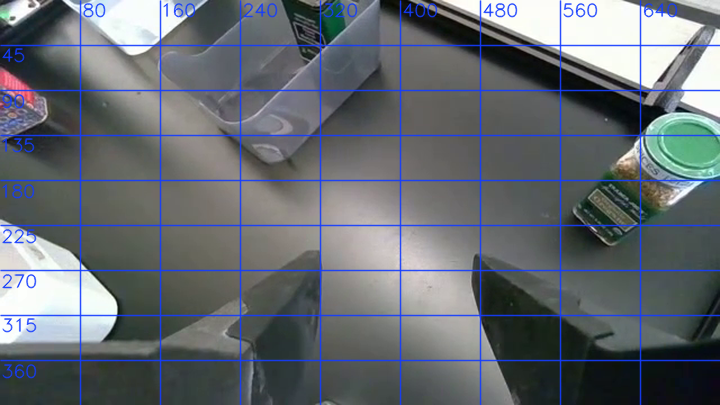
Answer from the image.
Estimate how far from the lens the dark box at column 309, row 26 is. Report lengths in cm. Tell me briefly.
36.6 cm from the camera.

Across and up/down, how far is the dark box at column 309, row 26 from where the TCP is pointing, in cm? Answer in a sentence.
Translate 6.7 cm to the left and 9.5 cm up.

